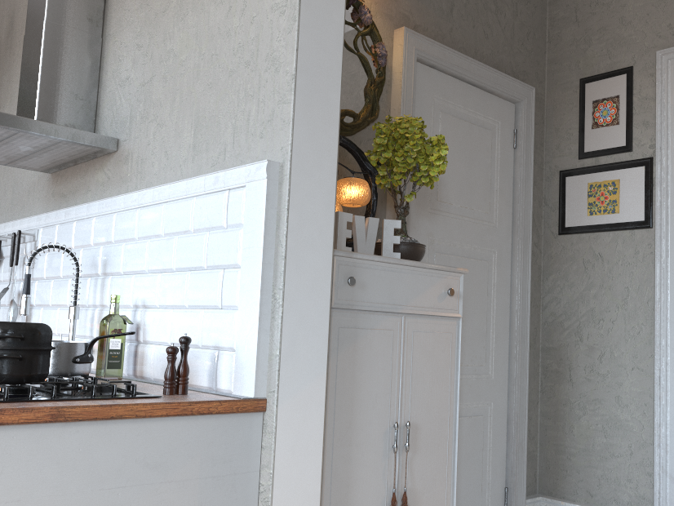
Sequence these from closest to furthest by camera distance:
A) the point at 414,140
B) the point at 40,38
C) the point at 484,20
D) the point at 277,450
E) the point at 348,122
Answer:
the point at 277,450 < the point at 414,140 < the point at 348,122 < the point at 40,38 < the point at 484,20

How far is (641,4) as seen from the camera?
3390mm

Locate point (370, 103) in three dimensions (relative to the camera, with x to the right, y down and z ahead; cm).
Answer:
(13, -59, 287)

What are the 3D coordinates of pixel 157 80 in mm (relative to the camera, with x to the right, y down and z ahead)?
(-662, -636, 2710)

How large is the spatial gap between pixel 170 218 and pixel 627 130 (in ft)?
7.20

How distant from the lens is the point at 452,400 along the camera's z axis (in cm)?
251

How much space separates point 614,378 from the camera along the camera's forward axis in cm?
329

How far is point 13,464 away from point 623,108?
2976mm

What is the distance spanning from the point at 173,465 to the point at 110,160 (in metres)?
1.53

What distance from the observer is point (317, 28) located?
6.97 feet

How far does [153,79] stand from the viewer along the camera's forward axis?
2733 millimetres

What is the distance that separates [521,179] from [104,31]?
2006mm

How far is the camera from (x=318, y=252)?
2.09 m

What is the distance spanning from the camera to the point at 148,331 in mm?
2454

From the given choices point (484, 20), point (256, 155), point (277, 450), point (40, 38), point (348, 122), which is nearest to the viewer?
point (277, 450)

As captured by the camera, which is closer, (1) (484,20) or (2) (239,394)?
(2) (239,394)

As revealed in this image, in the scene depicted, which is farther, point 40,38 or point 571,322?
point 571,322

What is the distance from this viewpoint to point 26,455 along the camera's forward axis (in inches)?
62.6

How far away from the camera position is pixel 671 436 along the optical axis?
304cm

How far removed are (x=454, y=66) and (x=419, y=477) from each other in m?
1.77

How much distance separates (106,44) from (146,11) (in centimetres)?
35

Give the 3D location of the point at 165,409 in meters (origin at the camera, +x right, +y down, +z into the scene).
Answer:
(-0.42, 0.38, 1.79)

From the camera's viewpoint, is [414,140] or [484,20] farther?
[484,20]
